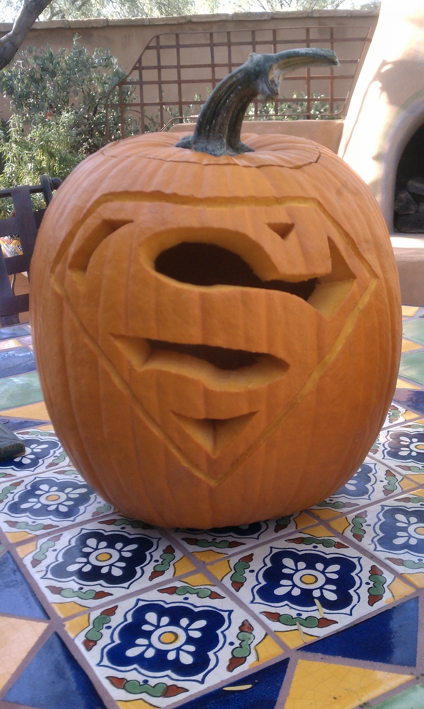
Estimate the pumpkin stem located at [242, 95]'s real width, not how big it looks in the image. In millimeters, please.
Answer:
59 mm
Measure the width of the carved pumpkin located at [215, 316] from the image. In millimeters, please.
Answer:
273 mm
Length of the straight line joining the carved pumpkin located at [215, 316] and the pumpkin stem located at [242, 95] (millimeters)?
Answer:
180 mm
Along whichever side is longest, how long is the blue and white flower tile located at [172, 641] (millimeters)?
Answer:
129 mm
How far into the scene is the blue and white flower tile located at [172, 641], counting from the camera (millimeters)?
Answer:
678 mm
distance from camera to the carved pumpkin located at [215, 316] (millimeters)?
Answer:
697 mm
